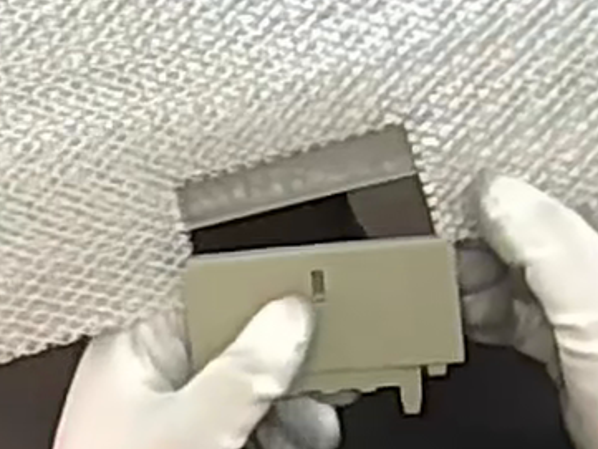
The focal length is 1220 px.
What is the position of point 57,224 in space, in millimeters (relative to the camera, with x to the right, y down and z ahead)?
(-77, 0, 385)

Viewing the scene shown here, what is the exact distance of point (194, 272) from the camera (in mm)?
398

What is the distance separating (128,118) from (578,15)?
0.14 meters

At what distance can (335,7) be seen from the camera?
15.47 inches

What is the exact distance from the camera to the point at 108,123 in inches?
15.29

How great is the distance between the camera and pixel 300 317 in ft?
1.27

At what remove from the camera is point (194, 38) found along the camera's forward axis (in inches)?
15.39

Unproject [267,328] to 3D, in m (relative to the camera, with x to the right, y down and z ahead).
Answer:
(-0.010, 0.033, 0.388)

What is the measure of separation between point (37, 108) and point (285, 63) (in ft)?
0.27

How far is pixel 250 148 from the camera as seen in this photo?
393 millimetres

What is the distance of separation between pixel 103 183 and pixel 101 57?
0.04 meters

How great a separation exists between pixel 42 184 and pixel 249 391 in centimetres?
9.3

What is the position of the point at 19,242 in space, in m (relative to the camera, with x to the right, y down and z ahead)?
(-0.089, 0.006, 0.383)

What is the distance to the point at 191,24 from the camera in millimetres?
391

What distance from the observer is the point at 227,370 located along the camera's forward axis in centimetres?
38.3

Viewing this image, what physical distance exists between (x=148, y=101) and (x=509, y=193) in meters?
0.12

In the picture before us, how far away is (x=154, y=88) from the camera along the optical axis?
0.39 metres

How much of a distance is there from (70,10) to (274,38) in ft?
0.22
